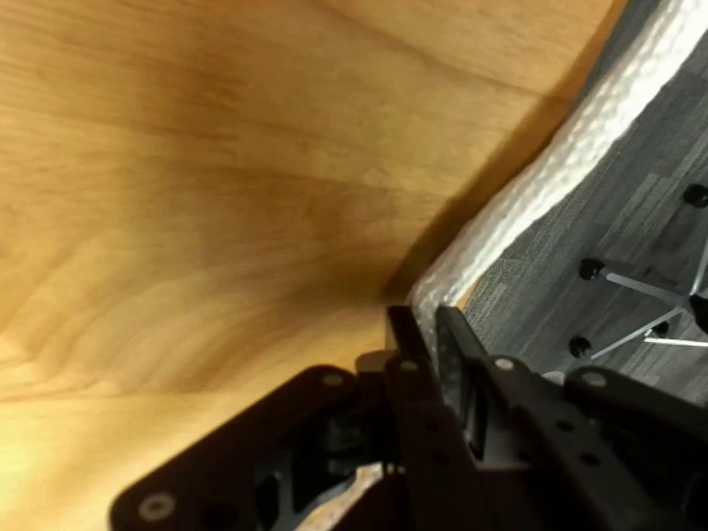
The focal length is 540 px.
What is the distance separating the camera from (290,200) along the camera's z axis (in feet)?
0.46

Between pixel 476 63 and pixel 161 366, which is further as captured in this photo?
pixel 161 366

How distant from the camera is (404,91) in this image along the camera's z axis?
5.30 inches

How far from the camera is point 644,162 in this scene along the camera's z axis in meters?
1.53

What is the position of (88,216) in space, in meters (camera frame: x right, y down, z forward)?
(-0.061, -0.011, 0.122)

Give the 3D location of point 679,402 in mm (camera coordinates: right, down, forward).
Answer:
(67, 28, 116)

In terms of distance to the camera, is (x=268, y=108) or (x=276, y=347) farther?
(x=276, y=347)

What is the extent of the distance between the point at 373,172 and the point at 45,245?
0.08 meters

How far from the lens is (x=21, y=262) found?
0.12 meters

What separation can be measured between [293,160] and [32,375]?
0.09 metres

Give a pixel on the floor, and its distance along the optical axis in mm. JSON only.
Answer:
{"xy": [634, 214], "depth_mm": 1654}

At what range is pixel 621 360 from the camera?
2122 millimetres

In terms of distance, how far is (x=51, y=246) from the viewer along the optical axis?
0.12 metres

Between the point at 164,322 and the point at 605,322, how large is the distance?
202.9 centimetres

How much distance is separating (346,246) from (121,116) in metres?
0.07

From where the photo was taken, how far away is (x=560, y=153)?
158 millimetres

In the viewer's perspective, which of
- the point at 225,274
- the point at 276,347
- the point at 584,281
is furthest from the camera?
the point at 584,281

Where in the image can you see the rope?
(548,179)

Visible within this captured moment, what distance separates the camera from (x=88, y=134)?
0.11m
